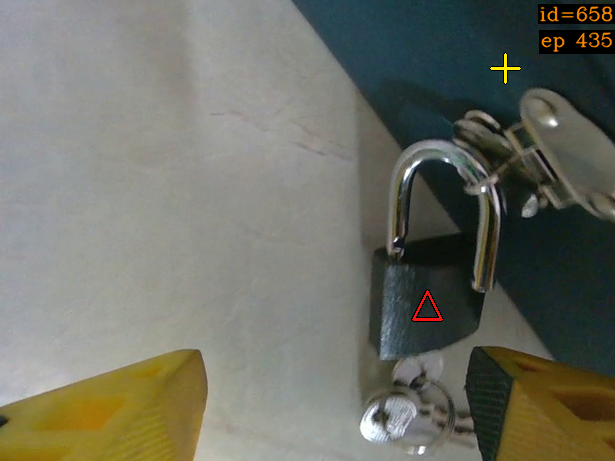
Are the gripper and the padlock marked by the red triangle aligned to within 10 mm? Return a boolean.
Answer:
false
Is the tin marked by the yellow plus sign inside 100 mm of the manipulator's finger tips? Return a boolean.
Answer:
true
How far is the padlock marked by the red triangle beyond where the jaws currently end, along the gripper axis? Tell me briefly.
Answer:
14 mm forward.
